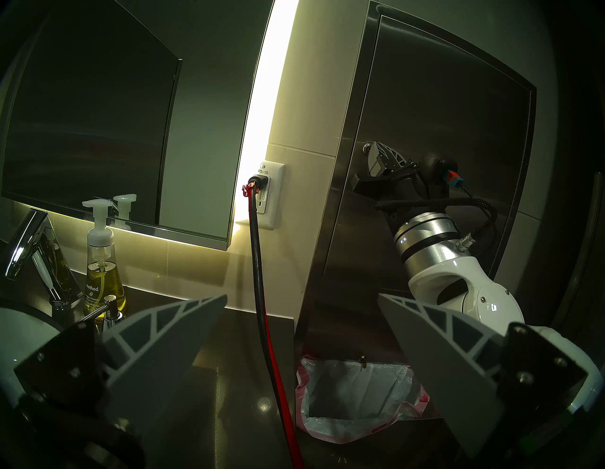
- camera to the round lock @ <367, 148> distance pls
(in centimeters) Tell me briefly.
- The distance between the lens and the round lock @ <367, 148> is 39.6 centimeters.
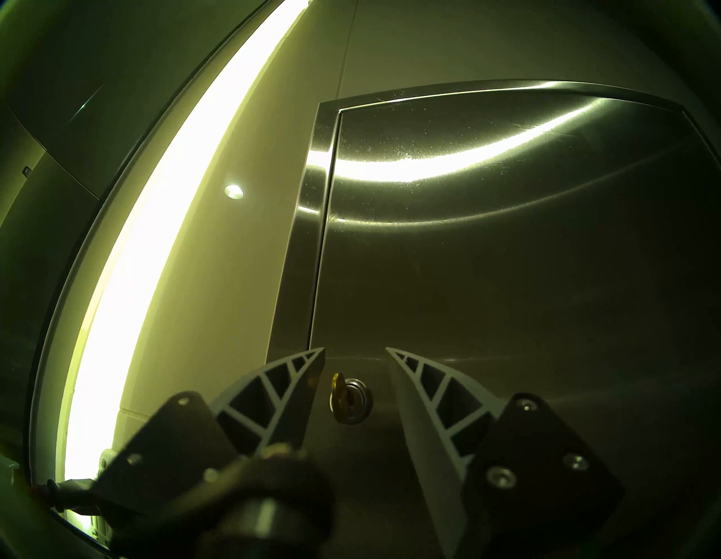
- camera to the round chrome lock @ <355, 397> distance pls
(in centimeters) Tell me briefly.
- The distance between the lens and the round chrome lock @ <355, 397> is 13.5 centimeters.
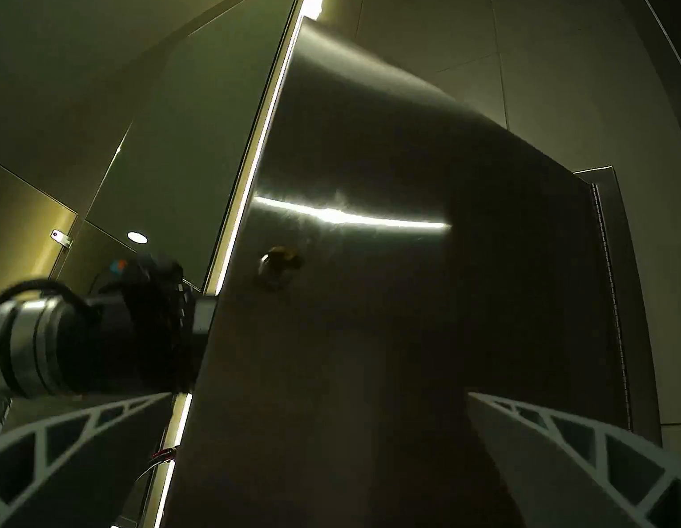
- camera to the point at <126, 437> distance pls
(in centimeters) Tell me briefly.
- The distance between the lens and the point at <126, 437> is 8.5 centimeters.
